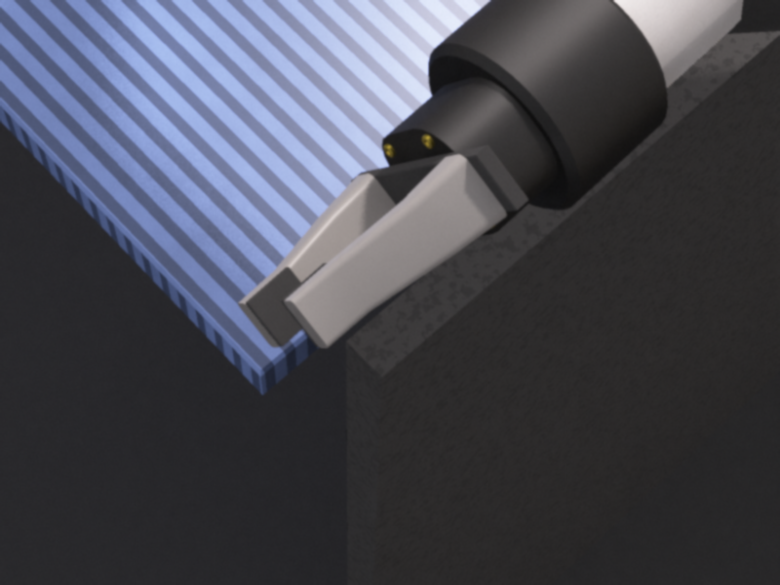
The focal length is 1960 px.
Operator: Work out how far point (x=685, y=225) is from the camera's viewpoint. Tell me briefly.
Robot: In camera coordinates, point (x=685, y=225) has a depth of 945 mm.
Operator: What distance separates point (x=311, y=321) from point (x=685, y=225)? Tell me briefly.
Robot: The real-world distance between point (x=311, y=321) and point (x=685, y=225) is approximately 363 mm.
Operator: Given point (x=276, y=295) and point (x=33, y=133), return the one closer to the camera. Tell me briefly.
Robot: Of the two, point (x=276, y=295) and point (x=33, y=133), the one nearest the camera is point (x=276, y=295).
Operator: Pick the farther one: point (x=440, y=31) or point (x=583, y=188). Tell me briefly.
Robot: Comparing point (x=440, y=31) with point (x=583, y=188), the object at greater depth is point (x=440, y=31).
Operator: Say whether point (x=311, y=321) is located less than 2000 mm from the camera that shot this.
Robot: yes
